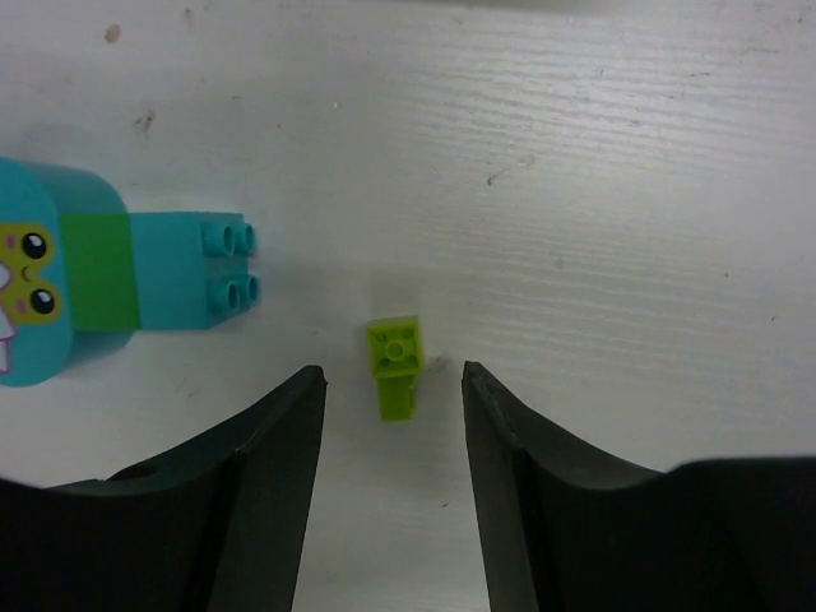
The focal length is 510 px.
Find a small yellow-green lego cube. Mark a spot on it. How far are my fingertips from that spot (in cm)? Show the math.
Where the fingertips would meet: pixel (392, 374), depth ≈ 14.9 cm
Small yellow-green lego cube: pixel (395, 338), depth ≈ 15.6 cm
Ahead = object depth - fingertip depth = 15.6 - 14.9 = 0.7 cm
Right of the fingertips ≈ 0.1 cm
Down from the fingertips ≈ -1.0 cm
Straight-line distance = √(ahead² + right² + down²) = √(0.7² + 0.1² + (-1.0)²) = 1.2 cm
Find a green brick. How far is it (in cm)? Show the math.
Pixel: (97, 245)
Edges: (93, 214), (106, 331)
Size in the image = √((106 - 93)² + (331 - 214)²) = 118 px
True size ≈ 3.1 cm
Distance from the camera = focal length · true size / size in the image = 510 · 3.1 / 118 = 13.4 cm
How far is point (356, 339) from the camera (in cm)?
16.6
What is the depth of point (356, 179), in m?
0.156
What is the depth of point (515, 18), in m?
0.146
